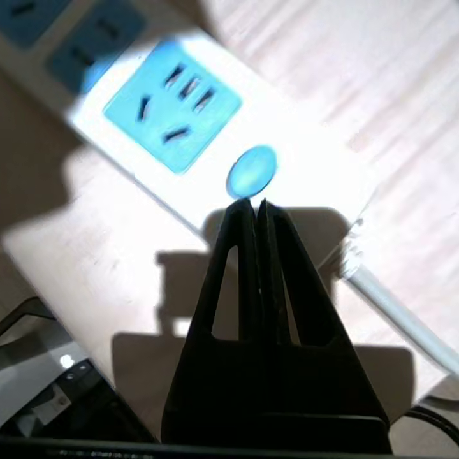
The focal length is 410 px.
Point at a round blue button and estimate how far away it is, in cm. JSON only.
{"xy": [251, 174], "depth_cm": 13.0}
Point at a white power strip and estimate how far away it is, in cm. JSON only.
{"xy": [322, 180], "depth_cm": 13.3}
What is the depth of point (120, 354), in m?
0.148
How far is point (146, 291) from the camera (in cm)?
14.7
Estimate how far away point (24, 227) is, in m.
0.154
